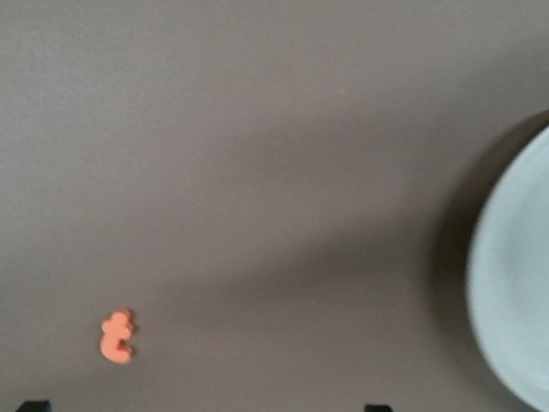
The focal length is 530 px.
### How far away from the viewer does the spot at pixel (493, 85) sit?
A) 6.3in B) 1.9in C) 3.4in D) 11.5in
D

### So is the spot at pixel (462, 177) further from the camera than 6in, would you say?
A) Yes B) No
A

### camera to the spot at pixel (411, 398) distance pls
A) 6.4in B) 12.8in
B

